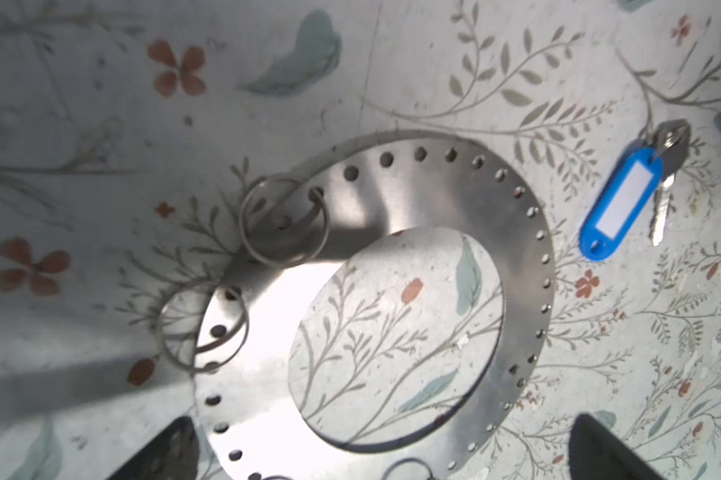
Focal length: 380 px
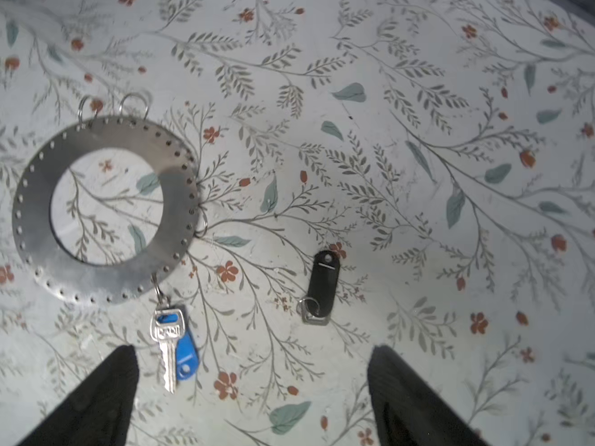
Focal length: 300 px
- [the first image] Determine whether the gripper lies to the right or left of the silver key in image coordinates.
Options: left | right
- left
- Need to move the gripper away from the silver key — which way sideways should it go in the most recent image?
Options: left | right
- right
